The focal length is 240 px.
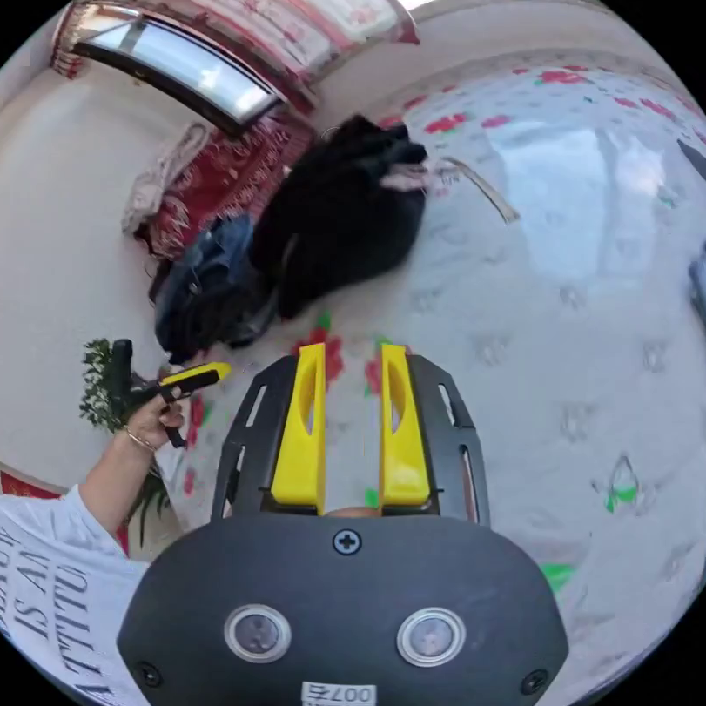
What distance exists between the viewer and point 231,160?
0.977 m

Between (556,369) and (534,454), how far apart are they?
0.096 meters

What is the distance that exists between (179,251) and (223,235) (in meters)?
0.716

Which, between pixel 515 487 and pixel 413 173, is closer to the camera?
pixel 515 487

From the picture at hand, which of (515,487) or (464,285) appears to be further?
(464,285)

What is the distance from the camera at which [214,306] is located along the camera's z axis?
1.821 feet

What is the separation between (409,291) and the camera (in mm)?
394

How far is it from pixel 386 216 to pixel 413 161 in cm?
14.6

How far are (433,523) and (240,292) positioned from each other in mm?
606

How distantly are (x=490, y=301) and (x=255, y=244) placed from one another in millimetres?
445

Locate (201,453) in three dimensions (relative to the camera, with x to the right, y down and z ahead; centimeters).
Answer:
(-45.0, 30.4, 60.9)

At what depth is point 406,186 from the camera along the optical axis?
0.368m

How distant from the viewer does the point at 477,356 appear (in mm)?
287

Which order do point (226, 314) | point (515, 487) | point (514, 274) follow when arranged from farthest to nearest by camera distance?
point (226, 314), point (514, 274), point (515, 487)

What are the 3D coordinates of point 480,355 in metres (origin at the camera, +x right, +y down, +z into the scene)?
(0.161, 0.003, 0.285)

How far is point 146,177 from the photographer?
72.4 centimetres

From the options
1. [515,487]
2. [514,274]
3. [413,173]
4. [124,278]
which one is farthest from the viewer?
[124,278]

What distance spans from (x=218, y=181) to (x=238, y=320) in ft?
3.143

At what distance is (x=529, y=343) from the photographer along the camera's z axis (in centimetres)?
25.2

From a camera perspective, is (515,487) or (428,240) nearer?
(515,487)

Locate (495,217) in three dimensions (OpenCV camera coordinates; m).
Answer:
(0.249, -0.231, 0.344)

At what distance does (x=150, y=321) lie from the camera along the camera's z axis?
3.885 ft

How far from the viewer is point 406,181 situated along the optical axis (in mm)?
362
